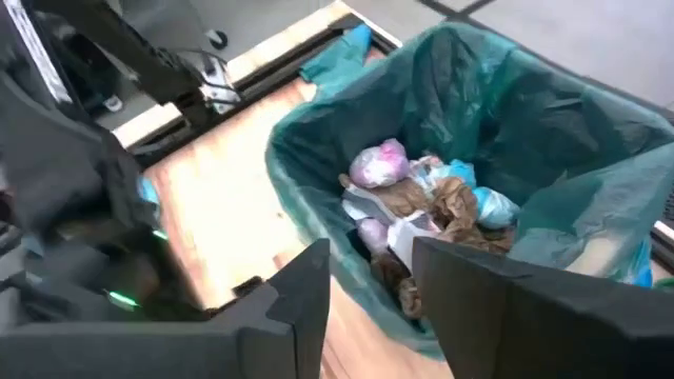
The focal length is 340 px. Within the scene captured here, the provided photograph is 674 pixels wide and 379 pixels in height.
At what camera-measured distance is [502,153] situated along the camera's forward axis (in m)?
0.292

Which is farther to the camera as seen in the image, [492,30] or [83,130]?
[492,30]

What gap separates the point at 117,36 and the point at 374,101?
400 mm

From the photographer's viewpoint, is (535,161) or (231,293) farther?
(231,293)

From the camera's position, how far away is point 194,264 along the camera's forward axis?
508 millimetres

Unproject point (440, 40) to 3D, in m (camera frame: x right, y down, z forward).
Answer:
(0.087, -0.129, 0.288)

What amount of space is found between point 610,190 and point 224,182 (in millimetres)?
529

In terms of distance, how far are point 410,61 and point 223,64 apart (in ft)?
1.990

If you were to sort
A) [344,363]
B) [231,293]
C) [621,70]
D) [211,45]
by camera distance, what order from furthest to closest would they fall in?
[211,45]
[621,70]
[231,293]
[344,363]

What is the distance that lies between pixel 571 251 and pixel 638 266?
0.072 metres

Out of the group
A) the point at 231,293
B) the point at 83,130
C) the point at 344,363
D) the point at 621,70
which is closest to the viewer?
the point at 83,130

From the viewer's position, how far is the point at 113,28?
0.451 metres

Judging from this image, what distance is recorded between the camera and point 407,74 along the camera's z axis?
28.6cm

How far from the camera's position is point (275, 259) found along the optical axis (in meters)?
0.478

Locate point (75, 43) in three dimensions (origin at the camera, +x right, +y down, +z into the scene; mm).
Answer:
(-1759, -994, 2259)

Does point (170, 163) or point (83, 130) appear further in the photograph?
point (170, 163)

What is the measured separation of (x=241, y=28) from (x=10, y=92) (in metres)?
2.538

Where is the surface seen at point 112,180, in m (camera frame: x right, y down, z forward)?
(-0.162, -0.008, 0.242)

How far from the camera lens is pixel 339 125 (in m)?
0.291

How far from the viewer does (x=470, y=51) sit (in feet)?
0.902

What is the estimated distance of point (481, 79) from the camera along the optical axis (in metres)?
0.272

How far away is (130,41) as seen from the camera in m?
0.477

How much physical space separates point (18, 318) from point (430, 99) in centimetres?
32.2
